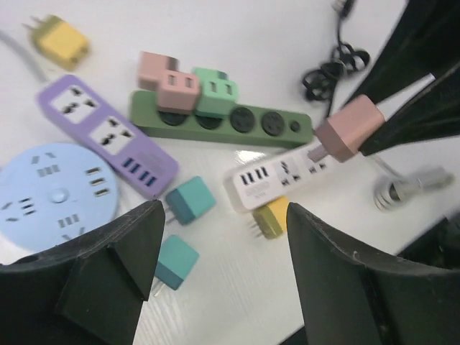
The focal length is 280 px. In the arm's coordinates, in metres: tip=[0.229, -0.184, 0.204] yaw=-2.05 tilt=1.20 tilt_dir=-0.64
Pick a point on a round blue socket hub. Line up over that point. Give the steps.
Round blue socket hub: pixel (60, 190)
Going straight down, the gripper lands at: (167, 231)
Offset right in the picture ≈ -0.111 m
Offset up in the picture ≈ 0.033 m
Picture right, in the arm's axes = (cos(yaw), sin(yaw)) = (cos(-2.05), sin(-2.05)) = (-0.461, -0.887)
Picture up, in the arm's axes = (-sin(yaw), cos(yaw)) = (0.887, -0.461)
Move = offset right * picture right + offset up * picture up = -0.111 * (-0.461, -0.887) + 0.033 * (0.887, -0.461) = (0.080, 0.083) m
Goal = tip + move = (0.229, -0.184) + (0.080, 0.083) = (0.309, -0.101) m
Distance to move = sqrt(0.080^2 + 0.083^2) = 0.115 m
Lined up already (within 0.02 m)? 0.115 >= 0.02, so no
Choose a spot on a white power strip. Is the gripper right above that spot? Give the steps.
White power strip: pixel (266, 180)
Going straight down, the gripper lands at: (167, 231)
Offset right in the picture ≈ 0.114 m
Offset up in the picture ≈ 0.066 m
Picture right, in the arm's axes = (cos(yaw), sin(yaw)) = (cos(-2.05), sin(-2.05)) = (-0.461, -0.887)
Picture up, in the arm's axes = (-sin(yaw), cos(yaw)) = (0.887, -0.461)
Move = offset right * picture right + offset up * picture up = 0.114 * (-0.461, -0.887) + 0.066 * (0.887, -0.461) = (0.006, -0.132) m
Goal = tip + move = (0.229, -0.184) + (0.006, -0.132) = (0.235, -0.316) m
Distance to move = sqrt(0.006^2 + (-0.132)^2) = 0.132 m
Lined up (within 0.02 m)? 0.132 >= 0.02, so no
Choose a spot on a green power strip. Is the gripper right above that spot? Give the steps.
Green power strip: pixel (248, 125)
Going straight down, the gripper lands at: (167, 231)
Offset right in the picture ≈ 0.089 m
Offset up in the picture ≈ 0.137 m
Picture right, in the arm's axes = (cos(yaw), sin(yaw)) = (cos(-2.05), sin(-2.05)) = (-0.461, -0.887)
Picture up, in the arm's axes = (-sin(yaw), cos(yaw)) = (0.887, -0.461)
Move = offset right * picture right + offset up * picture up = 0.089 * (-0.461, -0.887) + 0.137 * (0.887, -0.461) = (0.080, -0.142) m
Goal = tip + move = (0.229, -0.184) + (0.080, -0.142) = (0.309, -0.326) m
Distance to move = sqrt(0.080^2 + (-0.142)^2) = 0.163 m
Lined up (within 0.02 m)? 0.163 >= 0.02, so no
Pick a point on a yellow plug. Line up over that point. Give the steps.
Yellow plug: pixel (58, 41)
Going straight down, the gripper lands at: (167, 231)
Offset right in the picture ≈ -0.139 m
Offset up in the picture ≈ 0.198 m
Picture right, in the arm's axes = (cos(yaw), sin(yaw)) = (cos(-2.05), sin(-2.05)) = (-0.461, -0.887)
Picture up, in the arm's axes = (-sin(yaw), cos(yaw)) = (0.887, -0.461)
Move = offset right * picture right + offset up * picture up = -0.139 * (-0.461, -0.887) + 0.198 * (0.887, -0.461) = (0.240, 0.032) m
Goal = tip + move = (0.229, -0.184) + (0.240, 0.032) = (0.469, -0.152) m
Distance to move = sqrt(0.240^2 + 0.032^2) = 0.242 m
Lined up already (within 0.02 m)? 0.242 >= 0.02, so no
